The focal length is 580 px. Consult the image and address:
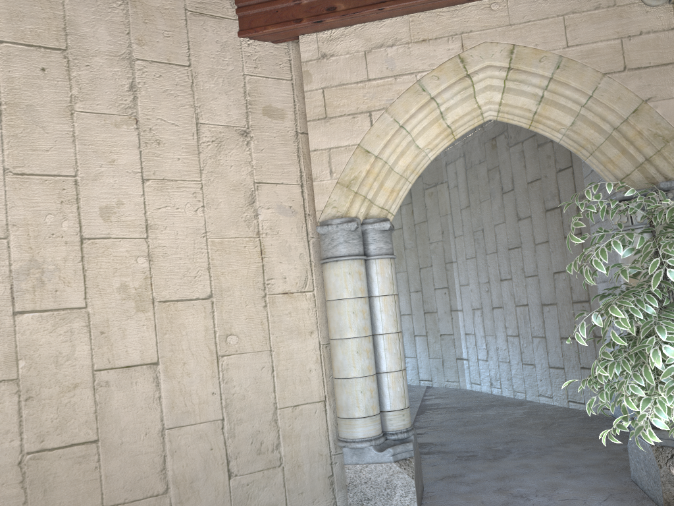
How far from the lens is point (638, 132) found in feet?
10.5

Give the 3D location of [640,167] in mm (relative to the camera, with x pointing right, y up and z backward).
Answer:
(1716, 636, -3302)

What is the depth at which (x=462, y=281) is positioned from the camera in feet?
26.3

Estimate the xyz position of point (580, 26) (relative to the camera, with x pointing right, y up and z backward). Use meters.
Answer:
(1.38, 1.43, -3.29)

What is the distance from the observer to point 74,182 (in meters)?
3.00

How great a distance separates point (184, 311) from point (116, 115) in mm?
1114

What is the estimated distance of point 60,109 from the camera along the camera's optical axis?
3.00 m

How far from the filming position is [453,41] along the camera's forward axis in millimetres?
3425

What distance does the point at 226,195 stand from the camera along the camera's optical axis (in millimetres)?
3408

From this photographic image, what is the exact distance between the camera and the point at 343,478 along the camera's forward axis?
3609 millimetres

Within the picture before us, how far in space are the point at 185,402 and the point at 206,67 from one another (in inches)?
76.0

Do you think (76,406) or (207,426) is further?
(207,426)

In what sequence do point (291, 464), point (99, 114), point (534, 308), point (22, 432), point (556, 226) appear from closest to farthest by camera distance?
point (22, 432)
point (99, 114)
point (291, 464)
point (556, 226)
point (534, 308)

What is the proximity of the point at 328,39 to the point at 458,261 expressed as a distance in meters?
4.97

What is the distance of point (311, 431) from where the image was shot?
3528 mm

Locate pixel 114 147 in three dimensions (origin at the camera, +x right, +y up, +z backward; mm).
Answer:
(-1190, 706, -3114)

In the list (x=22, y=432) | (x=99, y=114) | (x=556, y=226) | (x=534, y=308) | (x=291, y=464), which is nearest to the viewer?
(x=22, y=432)

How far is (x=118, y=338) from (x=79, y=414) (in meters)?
0.41

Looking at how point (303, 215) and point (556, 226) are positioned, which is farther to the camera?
point (556, 226)

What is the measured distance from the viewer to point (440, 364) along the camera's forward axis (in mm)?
8559

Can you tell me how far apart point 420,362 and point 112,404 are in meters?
6.47

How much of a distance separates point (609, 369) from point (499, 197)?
5.21 meters
